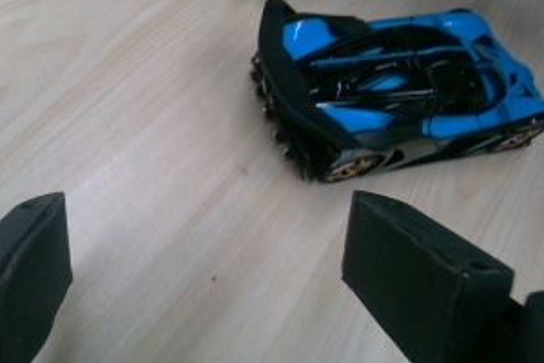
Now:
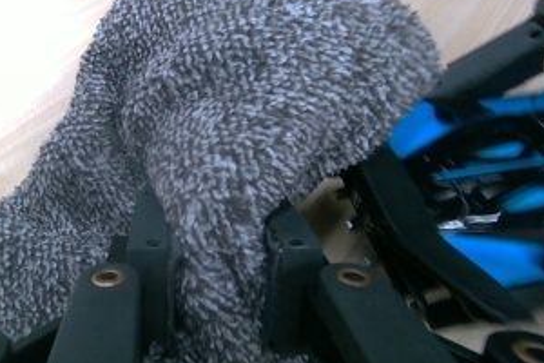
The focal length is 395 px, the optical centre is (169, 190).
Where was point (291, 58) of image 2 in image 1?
out of view
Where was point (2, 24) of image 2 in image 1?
out of view
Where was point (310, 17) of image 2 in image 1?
out of view
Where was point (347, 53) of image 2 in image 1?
out of view
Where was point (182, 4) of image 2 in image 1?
out of view
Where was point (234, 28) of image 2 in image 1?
out of view
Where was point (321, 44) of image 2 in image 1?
out of view
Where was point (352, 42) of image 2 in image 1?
out of view
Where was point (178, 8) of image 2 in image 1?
out of view
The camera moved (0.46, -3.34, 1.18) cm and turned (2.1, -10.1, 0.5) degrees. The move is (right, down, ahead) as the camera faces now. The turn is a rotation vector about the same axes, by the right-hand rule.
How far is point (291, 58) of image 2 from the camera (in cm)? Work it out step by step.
Same point in image 1: out of view, so can't triangulate
Depth ≈ 8.5 cm
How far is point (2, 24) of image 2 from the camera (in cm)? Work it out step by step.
Same point in image 1: out of view, so can't triangulate
Depth ≈ 18.7 cm
